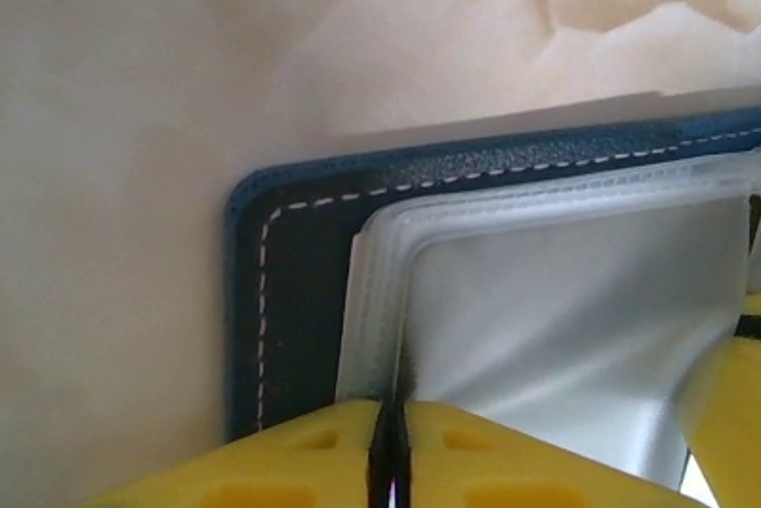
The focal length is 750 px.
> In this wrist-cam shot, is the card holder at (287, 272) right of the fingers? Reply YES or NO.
NO
